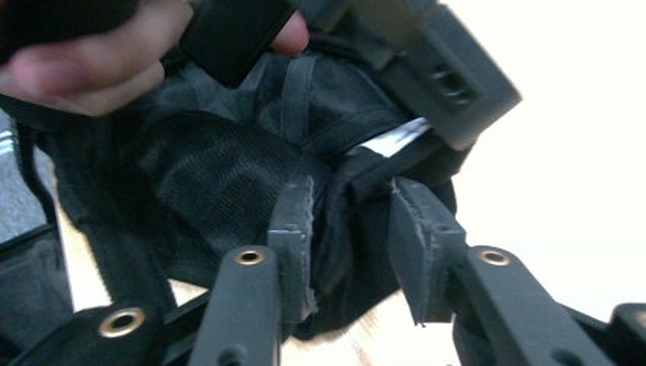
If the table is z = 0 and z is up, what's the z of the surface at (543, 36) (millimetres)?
approximately 0 mm
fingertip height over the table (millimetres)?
approximately 41 mm
